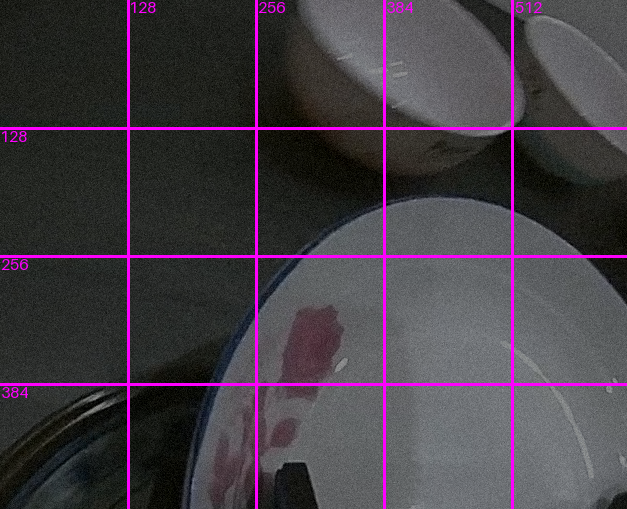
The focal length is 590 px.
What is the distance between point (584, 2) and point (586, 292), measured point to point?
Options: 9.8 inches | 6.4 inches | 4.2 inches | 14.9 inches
14.9 inches
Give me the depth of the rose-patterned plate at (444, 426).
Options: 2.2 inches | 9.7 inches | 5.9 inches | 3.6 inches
5.9 inches
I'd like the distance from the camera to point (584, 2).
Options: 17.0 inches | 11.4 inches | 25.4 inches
17.0 inches
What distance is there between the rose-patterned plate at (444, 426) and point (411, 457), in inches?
0.5 inches
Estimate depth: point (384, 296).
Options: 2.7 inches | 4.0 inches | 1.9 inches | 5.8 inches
5.8 inches
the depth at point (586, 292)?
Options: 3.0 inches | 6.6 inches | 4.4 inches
6.6 inches
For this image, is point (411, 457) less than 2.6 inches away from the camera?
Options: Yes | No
No
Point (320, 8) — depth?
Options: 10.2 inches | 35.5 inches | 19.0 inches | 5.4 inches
10.2 inches
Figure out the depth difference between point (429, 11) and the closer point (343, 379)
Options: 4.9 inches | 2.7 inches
4.9 inches
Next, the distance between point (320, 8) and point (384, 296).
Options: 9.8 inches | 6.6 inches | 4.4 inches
6.6 inches
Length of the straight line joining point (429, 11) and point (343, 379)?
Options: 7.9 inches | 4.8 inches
7.9 inches
